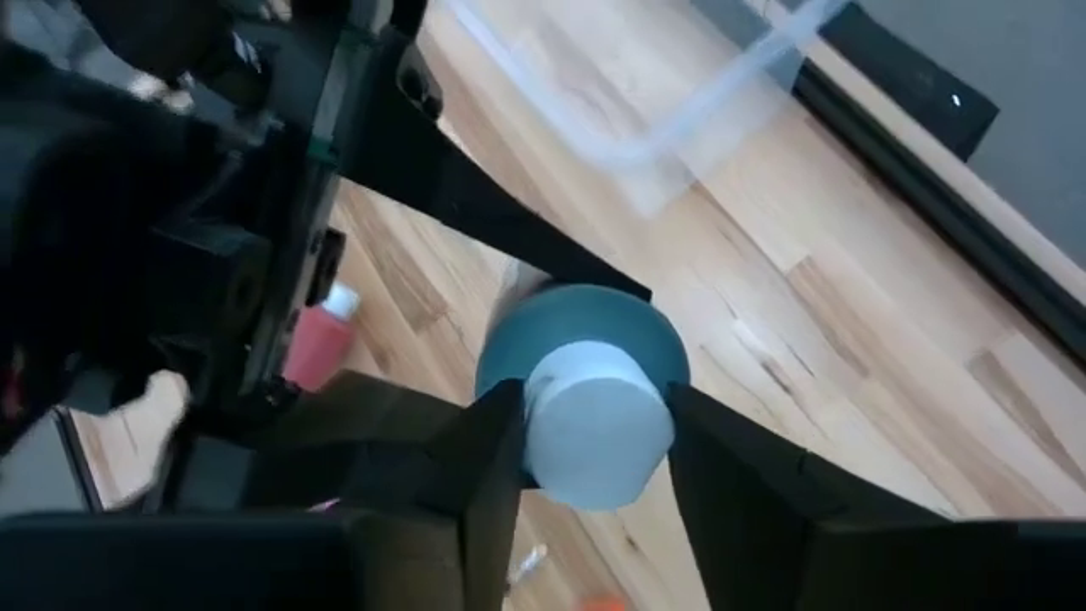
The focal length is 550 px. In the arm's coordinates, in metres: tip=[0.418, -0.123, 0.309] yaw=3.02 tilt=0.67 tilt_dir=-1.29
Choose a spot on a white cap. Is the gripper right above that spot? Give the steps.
White cap: pixel (584, 408)
Going straight down, the gripper lands at: (598, 402)
Error right in the picture: about 0.000 m
Error up in the picture: about -0.002 m
Picture right, in the arm's axes = (cos(yaw), sin(yaw)) = (cos(3.02), sin(3.02)) = (-0.993, 0.121)
Picture up, in the arm's axes = (-sin(yaw), cos(yaw)) = (-0.121, -0.993)
Move = error right * picture right + error up * picture up = 0.000 * (-0.993, 0.121) + (-0.002) * (-0.121, -0.993) = (0.000, 0.002) m
Goal = tip + move = (0.418, -0.123) + (0.000, 0.002) = (0.418, -0.121) m
Distance to move = sqrt(0.000^2 + 0.002^2) = 0.002 m
Lined up (within 0.02 m)? 0.002 < 0.02, so yes
